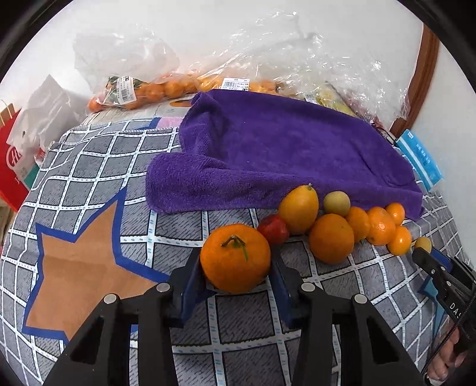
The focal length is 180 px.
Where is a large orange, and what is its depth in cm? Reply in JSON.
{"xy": [235, 255], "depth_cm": 9.2}
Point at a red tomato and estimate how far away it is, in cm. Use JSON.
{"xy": [271, 227], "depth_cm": 13.2}
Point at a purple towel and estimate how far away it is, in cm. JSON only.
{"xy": [250, 148], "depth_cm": 21.1}
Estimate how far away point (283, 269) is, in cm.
8.8
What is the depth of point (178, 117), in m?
0.249
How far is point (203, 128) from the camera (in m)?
0.167
